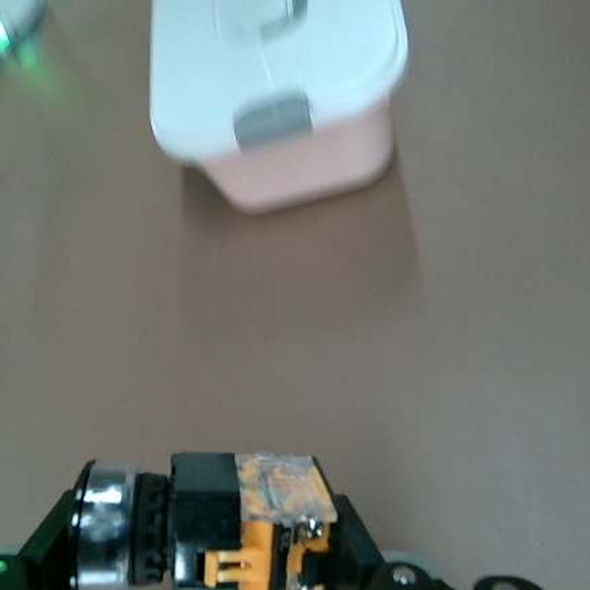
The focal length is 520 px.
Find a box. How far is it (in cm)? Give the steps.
Pixel: (271, 90)
Opposite edges: (151, 106), (388, 106)
Span in pixels = 388 - 151 = 237 px
Physical span ≈ 22.3 cm
Distance = focal length · physical span / span in pixels = 520 · 22.3 / 237 = 48.9 cm
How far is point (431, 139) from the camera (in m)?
0.556
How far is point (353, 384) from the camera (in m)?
0.495
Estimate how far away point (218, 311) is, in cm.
57.3
